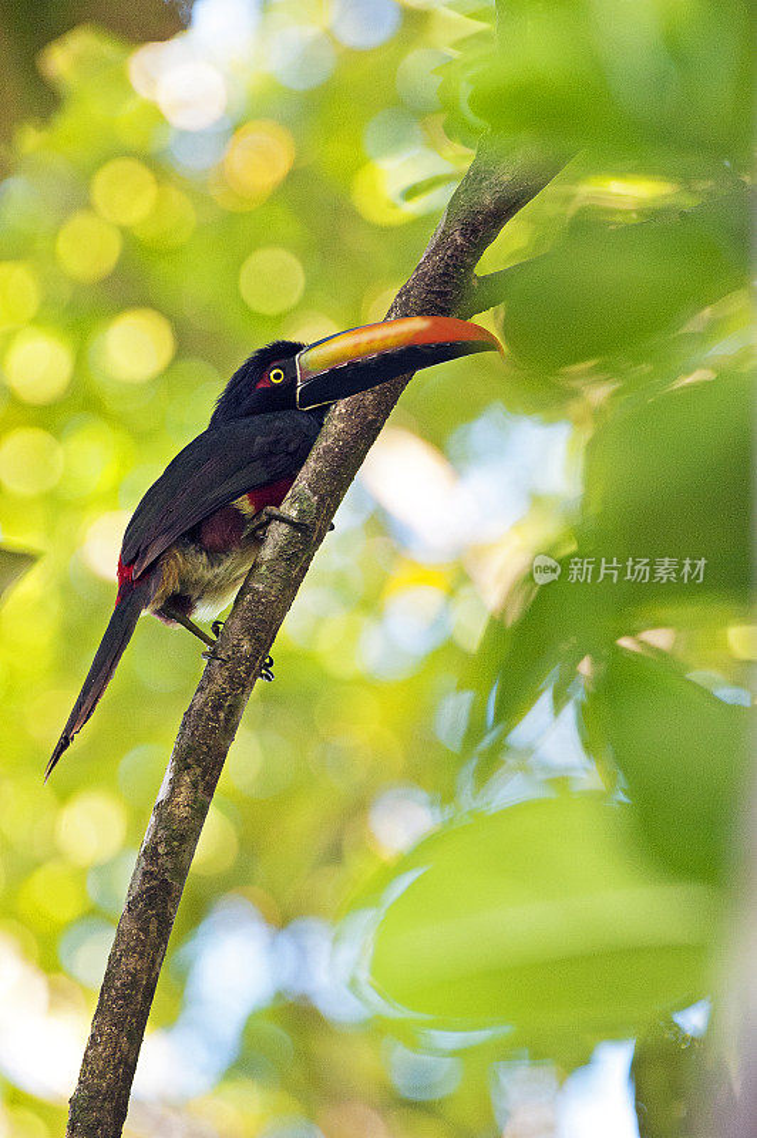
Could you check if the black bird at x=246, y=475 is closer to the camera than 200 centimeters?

Yes.

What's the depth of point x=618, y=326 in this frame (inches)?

15.5 inches.

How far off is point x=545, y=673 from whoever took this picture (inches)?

15.6 inches.

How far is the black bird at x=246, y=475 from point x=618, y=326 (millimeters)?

497 millimeters.

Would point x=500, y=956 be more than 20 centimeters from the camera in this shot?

Yes.

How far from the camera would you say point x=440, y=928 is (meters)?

0.357 meters.

